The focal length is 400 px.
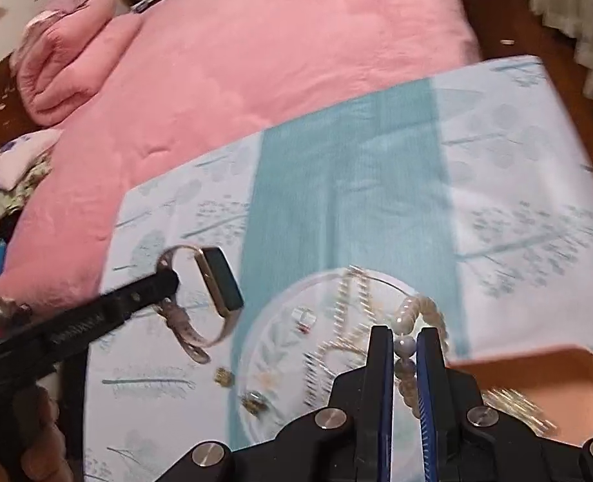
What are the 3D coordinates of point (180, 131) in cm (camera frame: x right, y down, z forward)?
(-29.8, -26.3, 92.6)

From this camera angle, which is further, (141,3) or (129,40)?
(141,3)

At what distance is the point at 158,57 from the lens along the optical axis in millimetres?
1346

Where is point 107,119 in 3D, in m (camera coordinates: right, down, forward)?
(-0.718, -0.427, 1.292)

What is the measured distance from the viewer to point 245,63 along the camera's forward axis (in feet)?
3.055

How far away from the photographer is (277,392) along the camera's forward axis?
34.6cm

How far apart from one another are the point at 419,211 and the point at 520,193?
0.096 m

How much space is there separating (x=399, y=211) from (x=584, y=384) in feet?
0.744

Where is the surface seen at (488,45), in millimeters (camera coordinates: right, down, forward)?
(703, -779, 1277)

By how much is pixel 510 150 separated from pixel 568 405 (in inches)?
9.56

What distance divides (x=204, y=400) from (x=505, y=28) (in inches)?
64.84

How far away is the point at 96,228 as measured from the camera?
3.100 ft

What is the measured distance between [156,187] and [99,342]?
0.828ft

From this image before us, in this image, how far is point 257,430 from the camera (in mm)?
339

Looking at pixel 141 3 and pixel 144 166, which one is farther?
pixel 141 3

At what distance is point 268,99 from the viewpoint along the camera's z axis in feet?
2.596

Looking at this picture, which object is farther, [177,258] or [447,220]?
[177,258]

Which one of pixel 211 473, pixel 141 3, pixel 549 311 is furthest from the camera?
pixel 141 3

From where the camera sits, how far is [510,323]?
10.58 inches

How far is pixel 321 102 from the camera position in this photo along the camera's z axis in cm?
69.7

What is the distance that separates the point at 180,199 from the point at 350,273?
307 mm

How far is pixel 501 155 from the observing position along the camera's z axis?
0.336m

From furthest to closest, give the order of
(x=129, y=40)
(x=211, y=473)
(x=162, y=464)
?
1. (x=129, y=40)
2. (x=162, y=464)
3. (x=211, y=473)
